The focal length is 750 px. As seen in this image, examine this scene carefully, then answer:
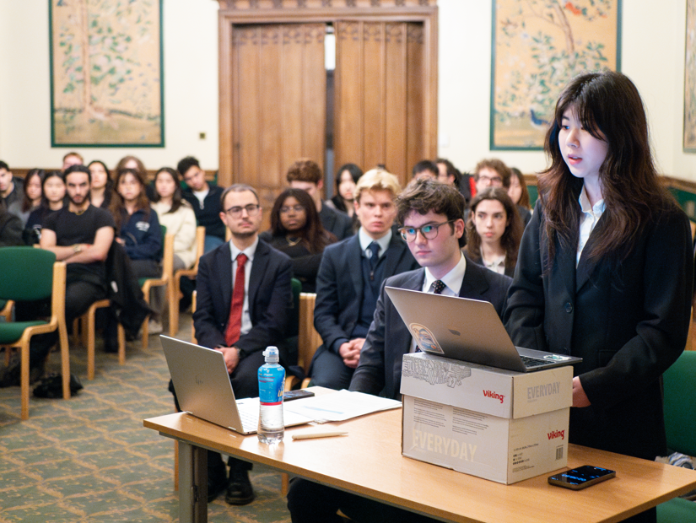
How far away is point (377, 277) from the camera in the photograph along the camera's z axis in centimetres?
332

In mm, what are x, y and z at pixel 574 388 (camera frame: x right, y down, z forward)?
(498, 280, 1647)

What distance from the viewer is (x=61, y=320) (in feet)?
14.3

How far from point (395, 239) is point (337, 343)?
0.54m

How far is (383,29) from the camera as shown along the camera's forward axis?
7888 mm

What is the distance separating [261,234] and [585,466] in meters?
3.31

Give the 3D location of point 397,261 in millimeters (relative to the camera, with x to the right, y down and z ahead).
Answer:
(218, 2, 3282)

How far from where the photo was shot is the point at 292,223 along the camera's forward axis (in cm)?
459

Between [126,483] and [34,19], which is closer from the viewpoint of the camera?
[126,483]

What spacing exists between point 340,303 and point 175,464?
3.22 feet

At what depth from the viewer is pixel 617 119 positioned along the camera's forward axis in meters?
1.64

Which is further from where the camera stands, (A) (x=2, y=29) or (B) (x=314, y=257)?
(A) (x=2, y=29)

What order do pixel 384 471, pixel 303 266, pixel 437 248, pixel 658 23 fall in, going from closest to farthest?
pixel 384 471 < pixel 437 248 < pixel 303 266 < pixel 658 23

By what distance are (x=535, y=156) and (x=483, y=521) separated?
22.2 feet

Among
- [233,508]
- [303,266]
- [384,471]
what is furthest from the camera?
[303,266]

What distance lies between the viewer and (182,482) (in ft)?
6.17

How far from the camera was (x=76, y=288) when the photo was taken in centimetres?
482

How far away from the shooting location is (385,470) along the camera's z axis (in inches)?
61.8

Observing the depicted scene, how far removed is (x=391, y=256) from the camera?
10.8 feet

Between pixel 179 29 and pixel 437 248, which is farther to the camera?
pixel 179 29

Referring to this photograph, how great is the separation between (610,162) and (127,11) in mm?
7469

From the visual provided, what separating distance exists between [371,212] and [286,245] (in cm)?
130

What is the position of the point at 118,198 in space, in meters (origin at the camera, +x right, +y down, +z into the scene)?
(-1.87, -0.51, 6.12)
